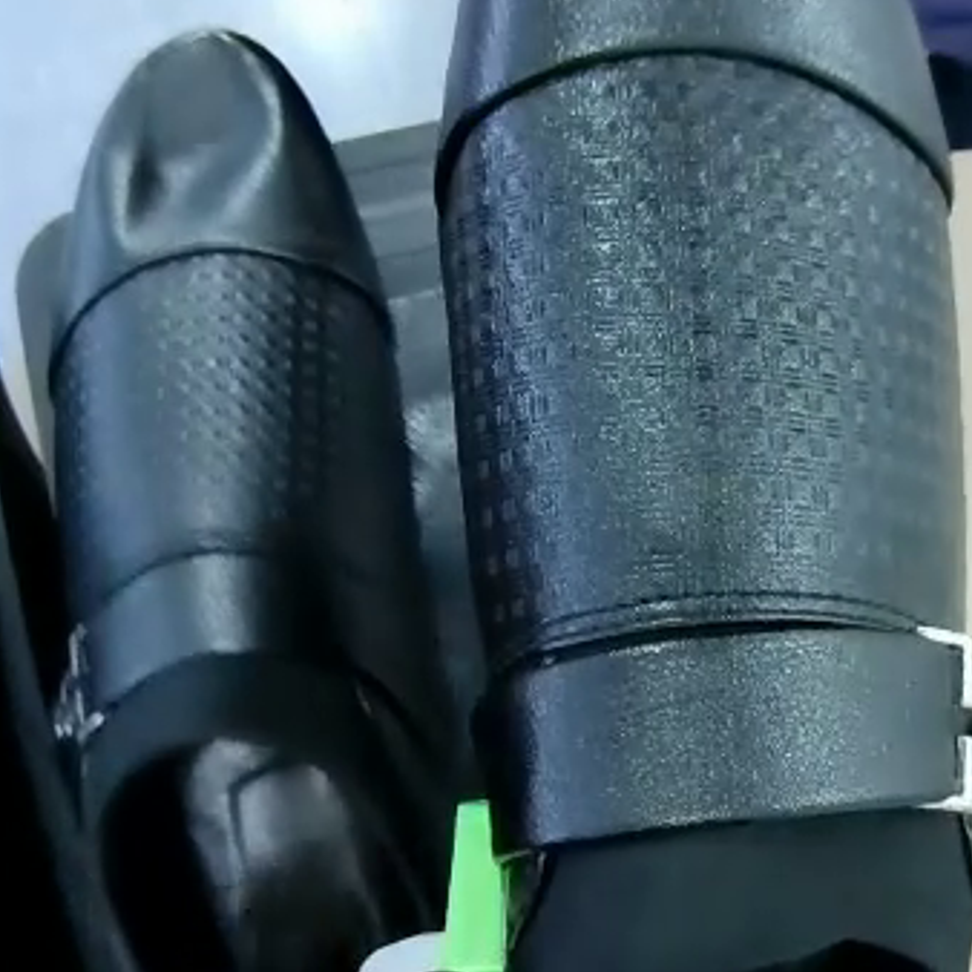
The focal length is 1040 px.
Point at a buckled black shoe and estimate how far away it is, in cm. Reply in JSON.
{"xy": [257, 729], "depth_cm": 16.9}
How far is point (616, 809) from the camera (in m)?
0.107
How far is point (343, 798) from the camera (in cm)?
17.7
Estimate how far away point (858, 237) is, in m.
0.116
